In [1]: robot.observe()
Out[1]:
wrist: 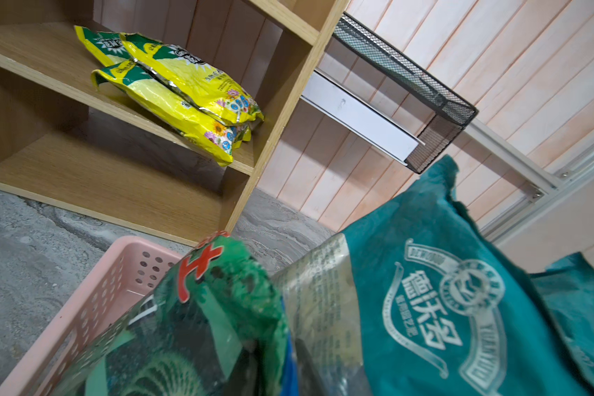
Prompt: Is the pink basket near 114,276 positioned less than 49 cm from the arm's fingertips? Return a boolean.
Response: true

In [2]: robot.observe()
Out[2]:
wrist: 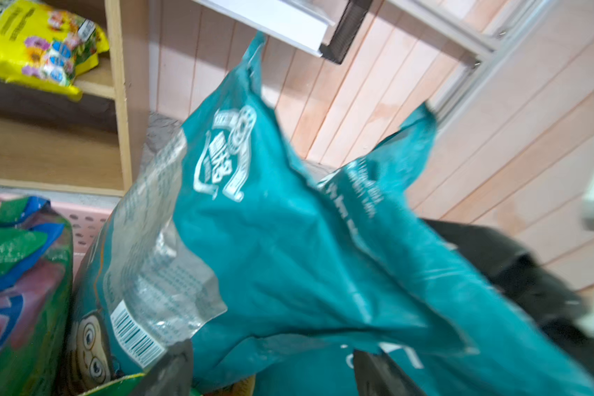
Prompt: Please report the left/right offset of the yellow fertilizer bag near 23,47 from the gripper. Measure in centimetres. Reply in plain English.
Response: Should be 22.3 cm to the left.

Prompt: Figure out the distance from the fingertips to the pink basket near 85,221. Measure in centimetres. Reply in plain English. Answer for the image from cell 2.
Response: About 28.5 cm from the pink basket near 85,221.

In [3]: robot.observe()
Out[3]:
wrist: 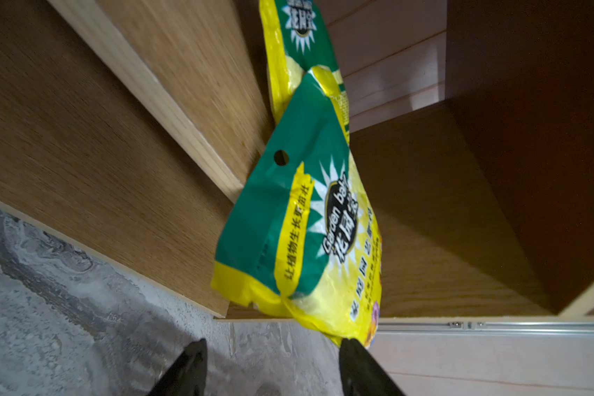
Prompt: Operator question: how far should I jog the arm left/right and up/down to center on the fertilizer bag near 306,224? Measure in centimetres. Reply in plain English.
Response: Adjust 1.5 cm to the right and 3.6 cm up.

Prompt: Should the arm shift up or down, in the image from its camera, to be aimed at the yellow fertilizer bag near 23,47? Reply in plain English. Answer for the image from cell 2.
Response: Shift up, then it points at the yellow fertilizer bag near 23,47.

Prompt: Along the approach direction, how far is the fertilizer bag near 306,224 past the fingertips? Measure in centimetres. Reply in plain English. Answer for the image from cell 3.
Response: Estimated 3.1 cm.

